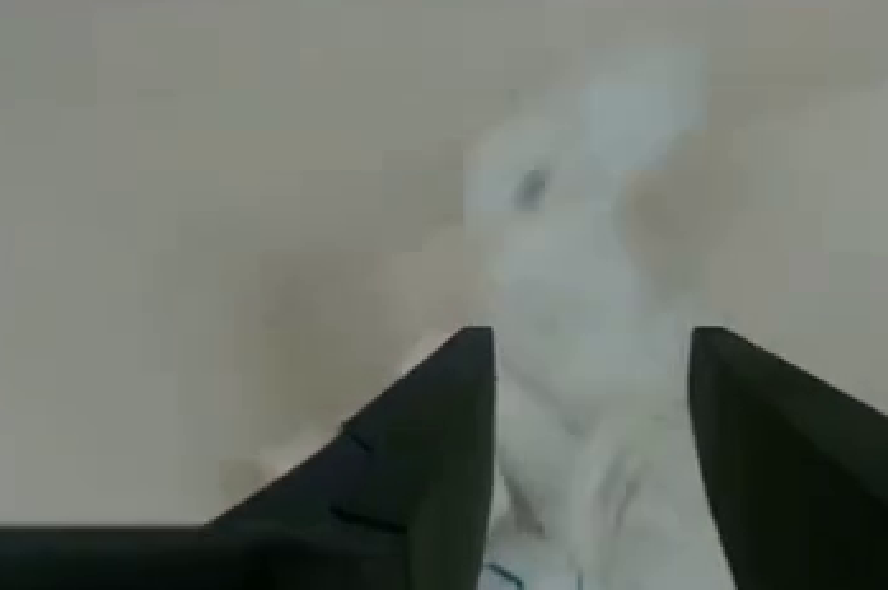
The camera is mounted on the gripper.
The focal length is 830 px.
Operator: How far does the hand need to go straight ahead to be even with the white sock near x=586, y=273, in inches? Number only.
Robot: 7.2
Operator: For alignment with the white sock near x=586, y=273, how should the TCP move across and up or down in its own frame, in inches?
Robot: 0.7 right and 2.5 down
